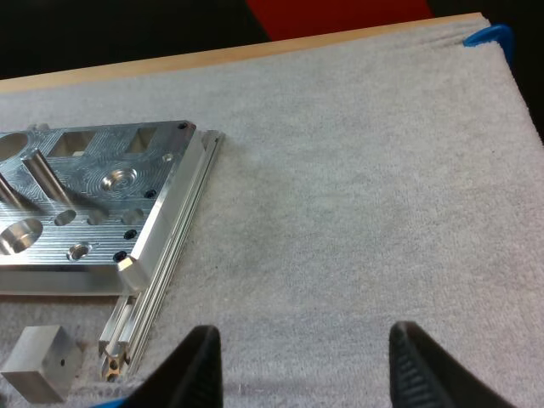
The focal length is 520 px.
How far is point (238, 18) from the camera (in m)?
1.01
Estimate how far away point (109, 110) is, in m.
0.67
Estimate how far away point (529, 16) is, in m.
0.87
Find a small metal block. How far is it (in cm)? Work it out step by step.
Pixel: (38, 360)
Endpoints: (14, 347), (72, 379)
Apparent size = √((72 − 14)² + (379 − 347)²) = 66 px
Actual size ≈ 4.7 cm
Depth = focal length × actual size ÷ apparent size = 520 × 4.7 ÷ 66 = 37.0 cm
